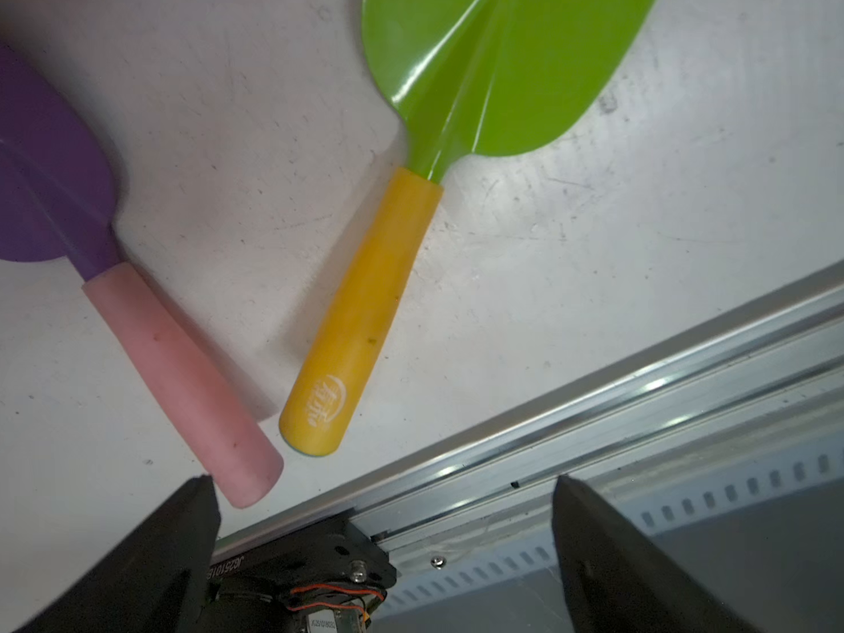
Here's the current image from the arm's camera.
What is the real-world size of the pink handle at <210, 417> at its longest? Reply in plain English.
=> The actual length of the pink handle at <210, 417> is close to 9.9 cm.
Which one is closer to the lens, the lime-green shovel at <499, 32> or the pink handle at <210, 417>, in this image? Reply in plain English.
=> Between the lime-green shovel at <499, 32> and the pink handle at <210, 417>, the one closer to the camera is the lime-green shovel.
